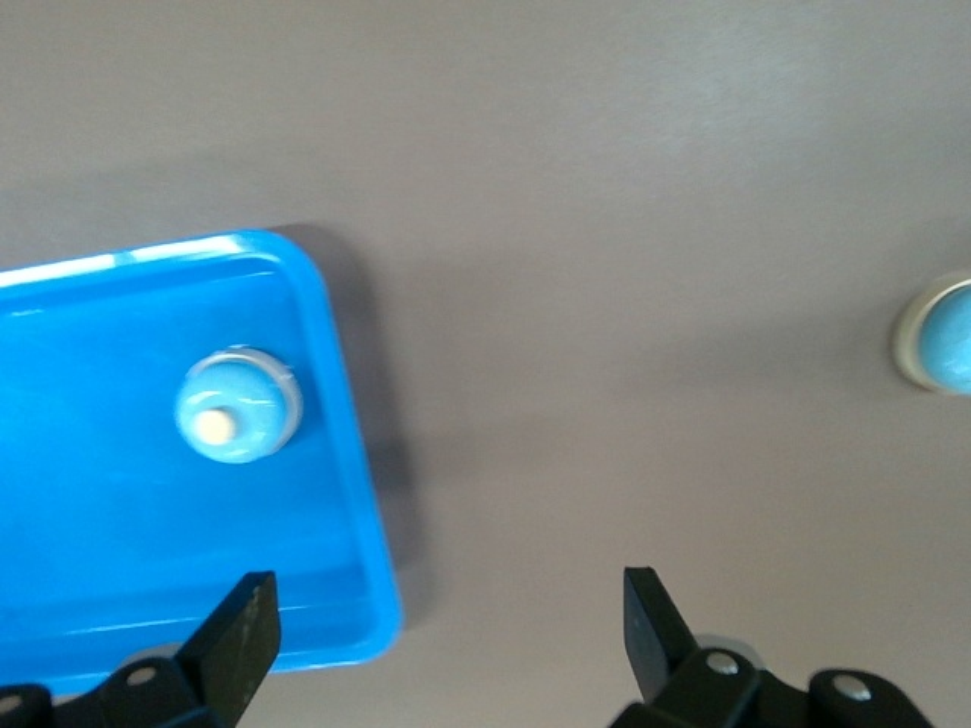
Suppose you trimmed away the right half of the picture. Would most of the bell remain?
Yes
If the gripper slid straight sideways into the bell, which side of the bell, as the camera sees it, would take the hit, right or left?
Right
